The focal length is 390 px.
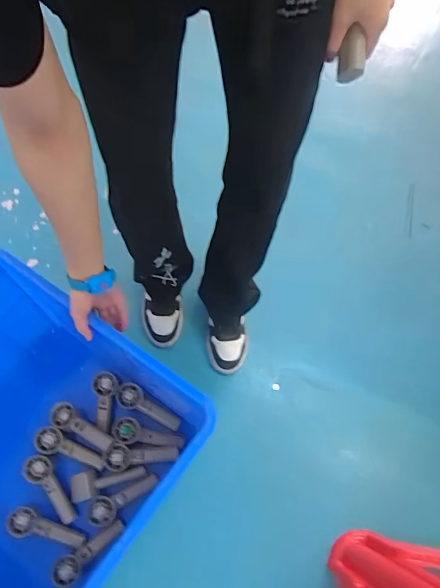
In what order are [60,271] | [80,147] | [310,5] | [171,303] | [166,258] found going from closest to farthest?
1. [80,147]
2. [310,5]
3. [166,258]
4. [171,303]
5. [60,271]

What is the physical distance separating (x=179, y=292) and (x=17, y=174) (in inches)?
23.62

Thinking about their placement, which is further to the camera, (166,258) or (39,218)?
(39,218)

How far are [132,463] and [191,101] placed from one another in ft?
2.195

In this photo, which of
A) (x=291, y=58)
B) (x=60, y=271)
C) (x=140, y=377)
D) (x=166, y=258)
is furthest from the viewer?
(x=60, y=271)

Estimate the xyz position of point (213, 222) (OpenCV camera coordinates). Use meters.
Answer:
(-0.016, -0.135, 0.787)

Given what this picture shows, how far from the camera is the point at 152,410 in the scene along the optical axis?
0.832 metres

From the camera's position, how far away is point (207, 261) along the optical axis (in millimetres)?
875

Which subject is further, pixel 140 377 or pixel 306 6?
pixel 140 377

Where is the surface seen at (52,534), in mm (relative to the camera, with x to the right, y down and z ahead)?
(-346, 496, 723)

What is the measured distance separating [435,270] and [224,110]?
0.805 m

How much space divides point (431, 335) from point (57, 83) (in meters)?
1.061

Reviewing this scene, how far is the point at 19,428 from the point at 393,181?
1.292m

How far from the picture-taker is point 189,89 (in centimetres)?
54.1

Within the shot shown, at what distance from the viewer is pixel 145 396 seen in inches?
32.67

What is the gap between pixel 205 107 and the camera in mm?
564

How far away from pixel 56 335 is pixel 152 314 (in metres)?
0.238

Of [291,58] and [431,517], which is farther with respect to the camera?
[431,517]

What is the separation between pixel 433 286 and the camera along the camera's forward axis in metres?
1.095

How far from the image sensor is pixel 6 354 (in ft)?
2.656

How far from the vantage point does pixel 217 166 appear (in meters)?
0.654

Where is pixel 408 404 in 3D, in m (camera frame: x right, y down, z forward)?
(0.500, 0.299, 1.024)

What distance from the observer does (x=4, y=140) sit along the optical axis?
113.6 cm
